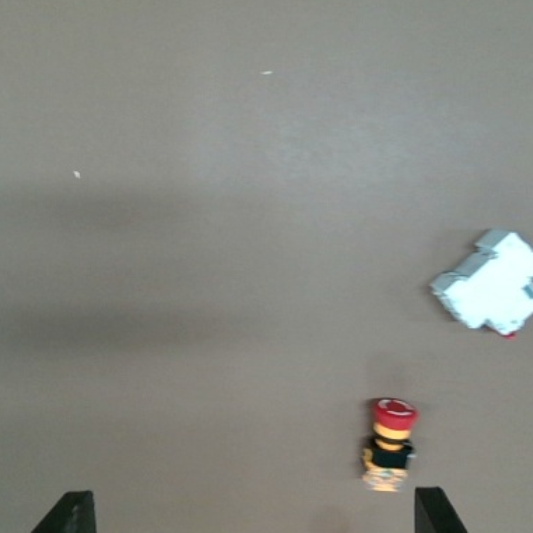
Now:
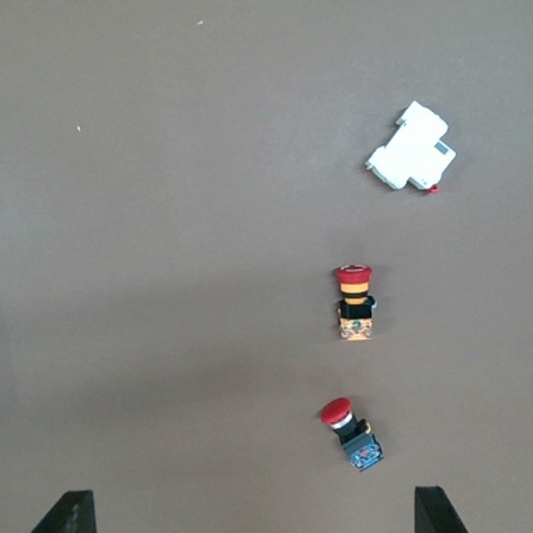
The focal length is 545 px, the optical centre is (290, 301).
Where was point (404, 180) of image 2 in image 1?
[480, 321]
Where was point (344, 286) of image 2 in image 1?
[382, 429]
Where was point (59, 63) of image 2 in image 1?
[65, 82]
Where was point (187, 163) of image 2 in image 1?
[214, 245]
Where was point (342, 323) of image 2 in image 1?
[370, 468]
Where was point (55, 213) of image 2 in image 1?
[23, 277]
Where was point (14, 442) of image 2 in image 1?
out of view
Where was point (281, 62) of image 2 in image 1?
[358, 144]
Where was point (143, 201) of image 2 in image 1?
[148, 282]
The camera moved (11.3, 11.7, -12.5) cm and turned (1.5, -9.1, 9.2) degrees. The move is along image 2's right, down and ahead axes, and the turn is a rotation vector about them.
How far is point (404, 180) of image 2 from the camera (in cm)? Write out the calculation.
Same point in image 1: (480, 321)
Lens distortion: small
Corrected for the turn = (480, 321) rotated by (-1.5, 9.1, -9.2) degrees = (586, 297)
Parallax in x = 586 − 404 = 182 px
Pixels from centre = 586 − 290 = 296 px
Depth = (focal length × move right − pixels from centre × move ahead) / parallax = (545 × 11.3 − 296 × (-12.5)) / 182 = (6158.5 − (-3700)) / 182 = 9858.5 / 182 = 54.2 cm
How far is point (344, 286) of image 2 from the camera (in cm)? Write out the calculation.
Same point in image 1: (382, 429)
Lens distortion: small
Corrected for the turn = (382, 429) rotated by (-1.5, 9.1, -9.2) degrees = (497, 426)
Parallax in x = 497 − 344 = 153 px
Pixels from centre = 497 − 290 = 207 px
Depth = (focal length × move right − pixels from centre × move ahead) / parallax = (545 × 11.3 − 207 × (-12.5)) / 153 = (6158.5 − (-2587.5)) / 153 = 8746 / 153 = 57.2 cm
